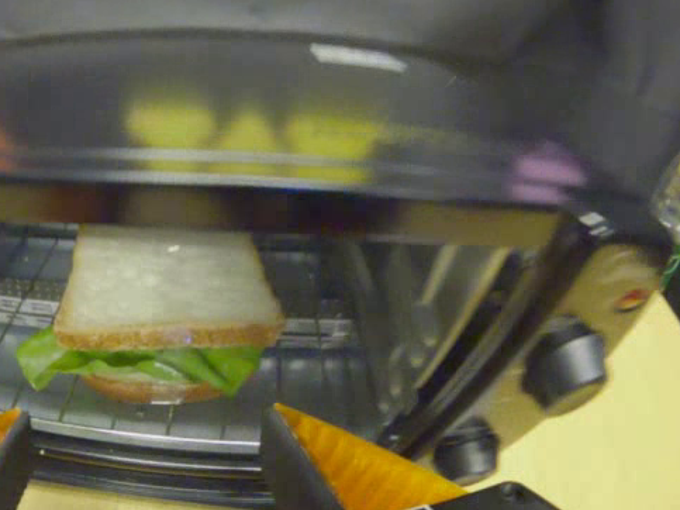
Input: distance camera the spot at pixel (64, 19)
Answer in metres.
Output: About 0.377 metres.
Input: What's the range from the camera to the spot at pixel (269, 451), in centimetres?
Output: Looks like 14.4 centimetres.
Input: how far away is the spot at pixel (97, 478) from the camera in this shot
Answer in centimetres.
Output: It's roughly 17.1 centimetres from the lens.
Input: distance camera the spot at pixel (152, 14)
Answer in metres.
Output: 0.411 metres.
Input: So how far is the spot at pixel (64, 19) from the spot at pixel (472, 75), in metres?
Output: I get 0.510 metres.
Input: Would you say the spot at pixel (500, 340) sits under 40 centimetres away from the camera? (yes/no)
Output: yes
